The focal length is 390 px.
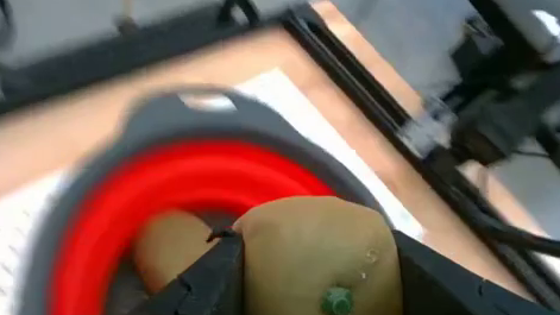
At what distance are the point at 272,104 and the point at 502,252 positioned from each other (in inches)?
19.48

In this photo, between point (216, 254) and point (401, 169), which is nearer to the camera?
point (216, 254)

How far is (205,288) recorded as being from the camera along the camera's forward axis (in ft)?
0.230

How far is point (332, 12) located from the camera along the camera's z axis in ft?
2.628

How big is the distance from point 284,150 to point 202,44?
375 mm

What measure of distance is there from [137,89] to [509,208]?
65.6cm

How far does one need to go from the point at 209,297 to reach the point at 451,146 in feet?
2.100

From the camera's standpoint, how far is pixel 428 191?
64.3 cm

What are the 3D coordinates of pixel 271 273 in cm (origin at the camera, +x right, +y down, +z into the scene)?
(-0.2, 2.7, 8.7)

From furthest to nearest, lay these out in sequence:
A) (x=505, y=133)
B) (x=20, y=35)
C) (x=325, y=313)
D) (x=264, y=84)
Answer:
(x=20, y=35) > (x=505, y=133) > (x=264, y=84) > (x=325, y=313)

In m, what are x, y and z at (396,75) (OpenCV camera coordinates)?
(0.236, -0.165, 0.786)

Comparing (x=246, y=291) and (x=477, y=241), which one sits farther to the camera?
(x=477, y=241)

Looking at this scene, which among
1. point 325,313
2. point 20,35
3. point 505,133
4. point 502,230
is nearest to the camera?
point 325,313

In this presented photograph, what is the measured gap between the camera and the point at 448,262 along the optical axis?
0.082 metres

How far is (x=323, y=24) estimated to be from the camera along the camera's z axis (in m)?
0.732

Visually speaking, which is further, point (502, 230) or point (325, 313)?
point (502, 230)

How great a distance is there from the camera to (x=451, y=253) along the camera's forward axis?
586 millimetres

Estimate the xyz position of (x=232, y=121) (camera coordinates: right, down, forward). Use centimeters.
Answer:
(-2.8, -2.1, 23.0)

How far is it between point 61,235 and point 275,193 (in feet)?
0.445

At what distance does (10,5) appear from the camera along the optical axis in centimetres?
146.7

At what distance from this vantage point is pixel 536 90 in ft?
1.729

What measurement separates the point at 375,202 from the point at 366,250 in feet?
0.549

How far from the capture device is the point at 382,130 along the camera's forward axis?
669mm
